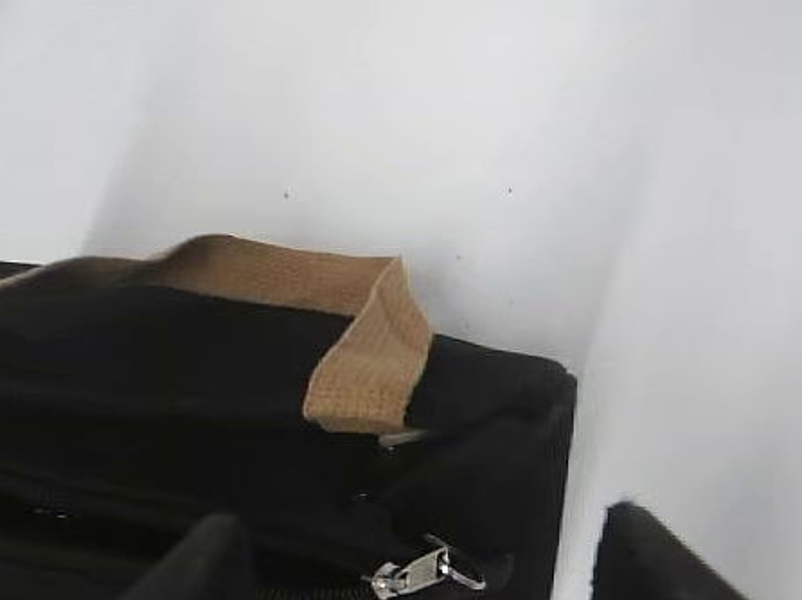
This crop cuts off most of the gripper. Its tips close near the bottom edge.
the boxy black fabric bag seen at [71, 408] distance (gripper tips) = 6 inches
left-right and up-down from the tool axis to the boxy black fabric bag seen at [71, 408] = left: 3 inches, down: 1 inch
